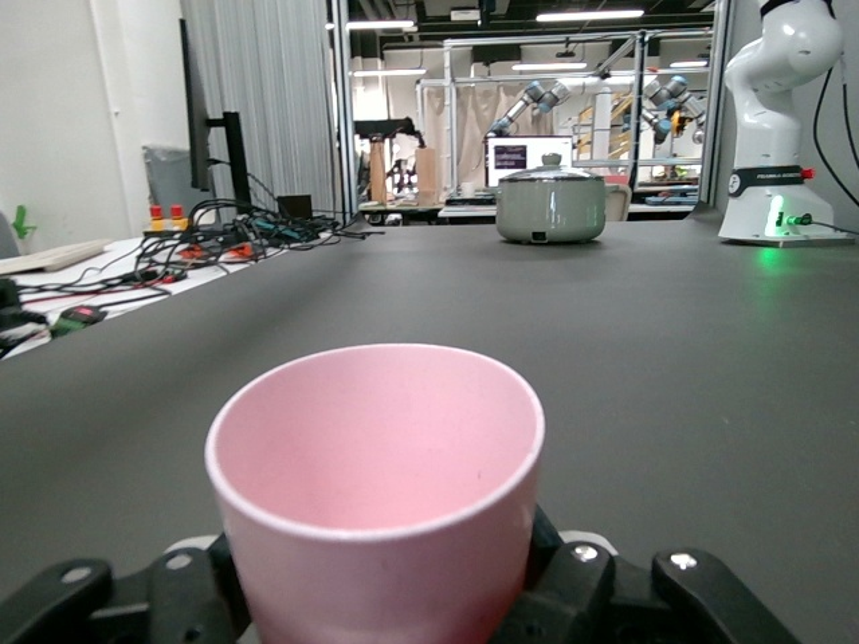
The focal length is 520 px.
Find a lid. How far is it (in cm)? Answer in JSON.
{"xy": [550, 171], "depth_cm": 114.0}
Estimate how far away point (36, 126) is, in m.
2.340
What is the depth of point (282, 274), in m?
0.858
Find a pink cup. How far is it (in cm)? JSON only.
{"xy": [371, 468], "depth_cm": 13.8}
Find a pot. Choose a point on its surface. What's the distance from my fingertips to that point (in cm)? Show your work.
Where the fingertips would meet: at (401, 523), depth ≈ 16.4 cm
Pot: at (550, 201), depth ≈ 108.6 cm
Ahead = object depth - fingertip depth = 108.6 - 16.4 = 92.2 cm
Right of the fingertips ≈ 25.5 cm
Down from the fingertips ≈ -32.5 cm
Straight-line distance = √(ahead² + right² + down²) = √(92.2² + 25.5² + (-32.5)²) = 101.0 cm
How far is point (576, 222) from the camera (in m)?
1.098
